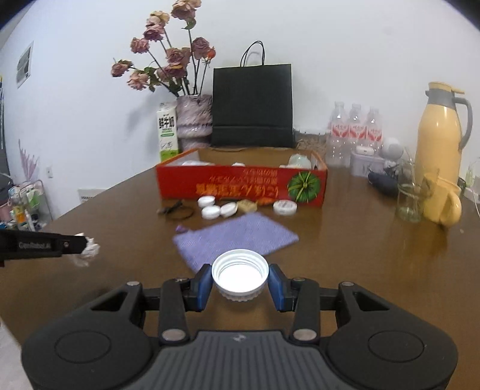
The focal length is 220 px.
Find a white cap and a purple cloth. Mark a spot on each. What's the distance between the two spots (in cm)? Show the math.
White cap: pixel (210, 211), depth ≈ 35.9 cm
Purple cloth: pixel (254, 232), depth ≈ 30.7 cm
Offset across the image ≈ 7.3 cm
Depth offset = 35.9 − 30.7 = 5.2 cm
Straight-line distance = √(offset across the image² + depth offset²) = √(7.3² + 5.2²) = 9.0 cm
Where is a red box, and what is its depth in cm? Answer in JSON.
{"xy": [262, 182], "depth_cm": 38.7}
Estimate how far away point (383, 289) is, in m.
0.20
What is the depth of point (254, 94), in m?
0.60
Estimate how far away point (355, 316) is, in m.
0.06
